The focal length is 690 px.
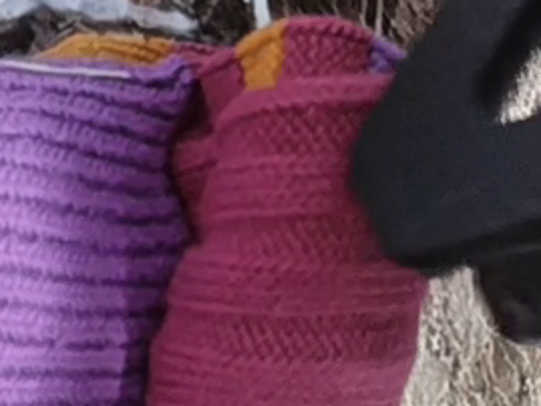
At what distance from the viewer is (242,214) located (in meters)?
0.074

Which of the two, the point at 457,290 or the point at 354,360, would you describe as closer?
the point at 354,360

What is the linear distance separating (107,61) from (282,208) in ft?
0.103

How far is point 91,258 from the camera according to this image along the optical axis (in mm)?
79

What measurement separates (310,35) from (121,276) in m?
0.036

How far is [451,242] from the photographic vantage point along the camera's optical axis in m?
0.062

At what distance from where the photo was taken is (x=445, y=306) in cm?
14.2

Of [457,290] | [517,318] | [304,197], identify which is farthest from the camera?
[457,290]

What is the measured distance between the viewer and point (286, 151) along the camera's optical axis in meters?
0.073

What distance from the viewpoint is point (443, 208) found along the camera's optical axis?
0.207 feet

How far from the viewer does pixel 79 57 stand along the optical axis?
9.2cm

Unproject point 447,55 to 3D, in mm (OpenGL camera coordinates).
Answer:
(17, 14, -65)

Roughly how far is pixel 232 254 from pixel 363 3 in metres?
0.078

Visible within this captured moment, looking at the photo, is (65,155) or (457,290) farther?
(457,290)

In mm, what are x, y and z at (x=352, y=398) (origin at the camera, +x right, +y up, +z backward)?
(9, -21, -73)

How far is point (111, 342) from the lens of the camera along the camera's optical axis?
0.262 ft

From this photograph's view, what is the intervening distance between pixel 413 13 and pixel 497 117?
0.279 feet

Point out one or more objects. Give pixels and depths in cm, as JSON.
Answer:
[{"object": "sock roll", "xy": [238, 336], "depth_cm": 7.3}]
